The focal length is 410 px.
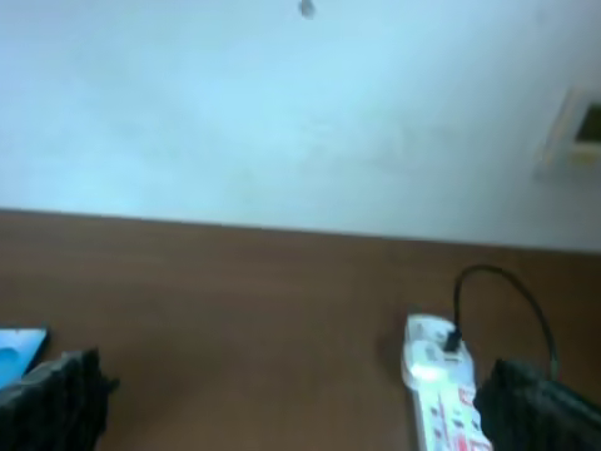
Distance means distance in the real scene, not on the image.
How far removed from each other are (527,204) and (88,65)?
671 millimetres

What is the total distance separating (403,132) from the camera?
0.571 meters

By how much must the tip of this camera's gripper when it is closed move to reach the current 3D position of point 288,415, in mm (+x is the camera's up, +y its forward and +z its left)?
(-166, 333, 12)

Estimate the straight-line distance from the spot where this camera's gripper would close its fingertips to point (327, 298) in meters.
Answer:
0.474

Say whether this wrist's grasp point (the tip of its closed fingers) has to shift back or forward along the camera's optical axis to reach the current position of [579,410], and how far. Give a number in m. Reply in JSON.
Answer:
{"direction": "back", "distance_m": 0.028}

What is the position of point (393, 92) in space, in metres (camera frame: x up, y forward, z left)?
(0.177, 0.538, -0.124)

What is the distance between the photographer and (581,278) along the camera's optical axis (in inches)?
24.17

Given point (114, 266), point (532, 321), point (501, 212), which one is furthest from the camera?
point (501, 212)

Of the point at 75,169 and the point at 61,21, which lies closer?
the point at 61,21

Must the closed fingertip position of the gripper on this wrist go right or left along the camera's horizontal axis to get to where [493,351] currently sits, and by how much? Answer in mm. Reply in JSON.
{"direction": "right", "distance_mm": 241}

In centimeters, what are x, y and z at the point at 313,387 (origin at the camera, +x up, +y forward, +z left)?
(-18.2, 45.6, -1.5)

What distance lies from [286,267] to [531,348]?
340 millimetres

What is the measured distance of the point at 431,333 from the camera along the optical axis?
49.0 centimetres

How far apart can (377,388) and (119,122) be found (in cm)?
50.2

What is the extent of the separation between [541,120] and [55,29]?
65.3 centimetres

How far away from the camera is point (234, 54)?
51.9 cm

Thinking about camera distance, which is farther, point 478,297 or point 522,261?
point 522,261

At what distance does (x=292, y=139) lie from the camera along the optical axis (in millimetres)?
589

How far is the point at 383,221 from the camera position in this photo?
66.9 centimetres

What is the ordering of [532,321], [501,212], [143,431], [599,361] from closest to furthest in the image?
[143,431], [599,361], [532,321], [501,212]

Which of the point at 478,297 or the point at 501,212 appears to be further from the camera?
the point at 501,212

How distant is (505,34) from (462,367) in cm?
39.1

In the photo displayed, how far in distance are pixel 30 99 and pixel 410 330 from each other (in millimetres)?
611

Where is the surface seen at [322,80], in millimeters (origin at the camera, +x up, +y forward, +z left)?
(190, 533, -29)

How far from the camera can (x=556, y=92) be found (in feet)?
1.722

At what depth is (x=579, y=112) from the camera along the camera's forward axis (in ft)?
1.764

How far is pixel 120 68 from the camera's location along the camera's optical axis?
0.541 metres
